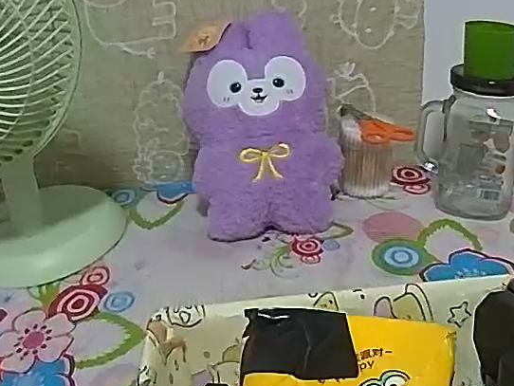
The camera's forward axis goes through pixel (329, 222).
**Question:** Report the vector from the camera to the purple plush as three numbers in cm, with axes x right, y down, z forward.
**Answer:** [-7.4, -14.1, 51.0]

**Question:** so where's the green lid relative to the camera? x, y, z please, in cm, axes x right, y down, z forward.
**Answer:** [13.1, -18.6, 48.0]

